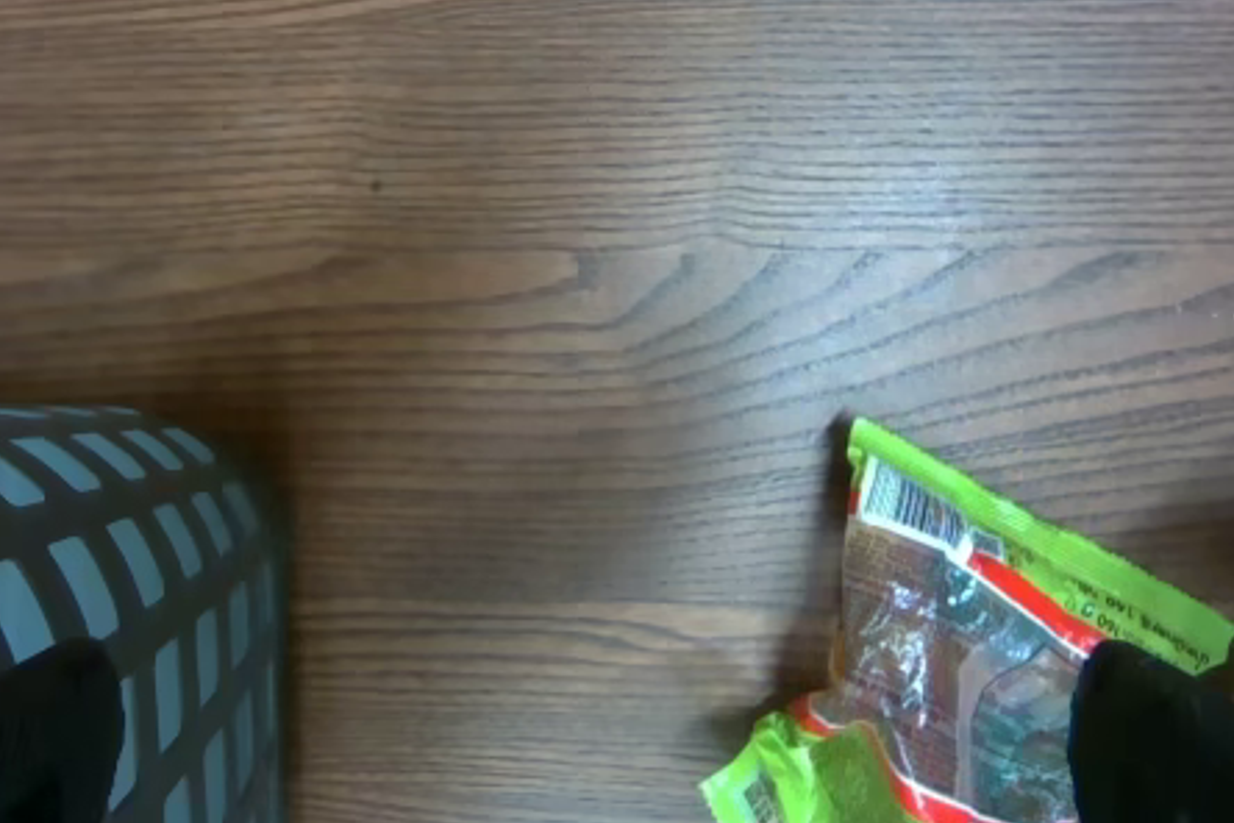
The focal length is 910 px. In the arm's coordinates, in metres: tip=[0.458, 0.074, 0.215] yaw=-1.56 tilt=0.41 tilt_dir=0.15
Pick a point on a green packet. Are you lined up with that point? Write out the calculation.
Green packet: at (901, 774)
Spot straight below the gripper: (616, 439)
Offset right in the picture ≈ 0.090 m
Offset up in the picture ≈ -0.095 m
Picture right, in the arm's axes = (cos(yaw), sin(yaw)) = (cos(-1.56), sin(-1.56)) = (0.011, -1.000)
Picture up, in the arm's axes = (-sin(yaw), cos(yaw)) = (1.000, 0.011)
Move = offset right × picture right + offset up × picture up = 0.090 × (0.011, -1.000) + (-0.095) × (1.000, 0.011) = (-0.094, -0.091) m
New position = tip + move = (0.458, 0.074) + (-0.094, -0.091) = (0.364, -0.017) m
Distance to move = √((-0.094)² + (-0.091)²) = 0.131 m
Lined up (within 0.02 m)? 0.131 ≥ 0.02, so no
